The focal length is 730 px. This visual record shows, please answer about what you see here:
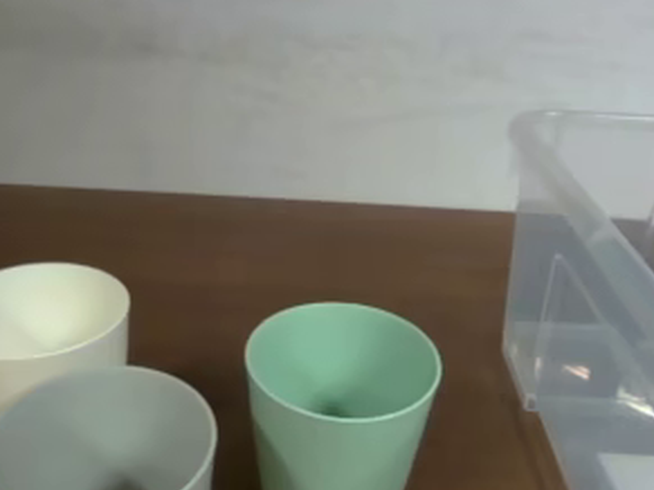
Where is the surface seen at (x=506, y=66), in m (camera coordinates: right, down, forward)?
(0.138, -0.137, 0.584)

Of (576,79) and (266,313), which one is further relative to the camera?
(576,79)

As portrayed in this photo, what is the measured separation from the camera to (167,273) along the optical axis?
50.3cm

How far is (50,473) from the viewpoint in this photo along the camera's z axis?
0.863 feet

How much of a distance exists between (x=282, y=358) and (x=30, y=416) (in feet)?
0.350

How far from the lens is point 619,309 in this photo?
0.242m

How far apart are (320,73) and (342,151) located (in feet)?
0.219

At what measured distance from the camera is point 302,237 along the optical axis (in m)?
0.567

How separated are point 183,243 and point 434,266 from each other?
18.7 cm

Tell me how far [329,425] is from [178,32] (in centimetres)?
41.0

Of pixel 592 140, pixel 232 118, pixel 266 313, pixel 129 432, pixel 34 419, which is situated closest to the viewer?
pixel 34 419

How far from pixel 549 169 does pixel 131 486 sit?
0.215 metres

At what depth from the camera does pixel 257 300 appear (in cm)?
47.9

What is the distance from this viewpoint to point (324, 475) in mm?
264

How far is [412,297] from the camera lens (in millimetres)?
494

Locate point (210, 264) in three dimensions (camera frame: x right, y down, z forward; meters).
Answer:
(-0.084, 0.014, 0.520)

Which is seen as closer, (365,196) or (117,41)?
(117,41)

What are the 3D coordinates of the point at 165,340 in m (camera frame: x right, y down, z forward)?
(-0.097, 0.058, 0.432)

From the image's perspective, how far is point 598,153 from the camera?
41.7 centimetres

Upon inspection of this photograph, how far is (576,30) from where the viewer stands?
573 mm

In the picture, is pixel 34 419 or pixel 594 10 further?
pixel 594 10

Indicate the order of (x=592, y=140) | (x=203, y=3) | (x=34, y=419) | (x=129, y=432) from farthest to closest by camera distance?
(x=203, y=3) > (x=592, y=140) > (x=129, y=432) > (x=34, y=419)
